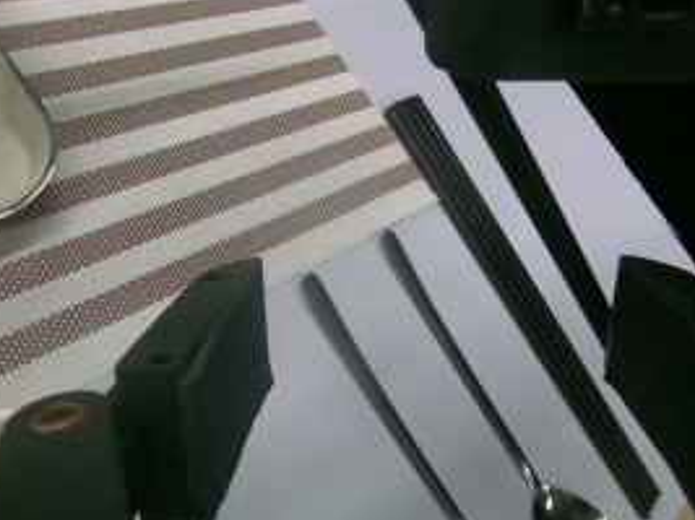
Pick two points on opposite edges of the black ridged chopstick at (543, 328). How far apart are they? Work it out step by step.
Real size ≈ 24.0 cm
Endpoints: (399, 101), (654, 503)
Apparent size = sqrt((654 - 399)^2 + (503 - 101)^2) = 476 px
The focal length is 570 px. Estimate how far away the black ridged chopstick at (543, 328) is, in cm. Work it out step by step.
Distance = focal length * real size / apparent size = 570 * 24.0 / 476 = 28.7 cm
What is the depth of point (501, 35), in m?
0.07
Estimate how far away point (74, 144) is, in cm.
21.2
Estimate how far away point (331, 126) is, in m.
0.27
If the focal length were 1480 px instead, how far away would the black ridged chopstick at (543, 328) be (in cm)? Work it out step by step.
Distance = focal length * real size / apparent size = 1480 * 24.0 / 476 = 74.6 cm
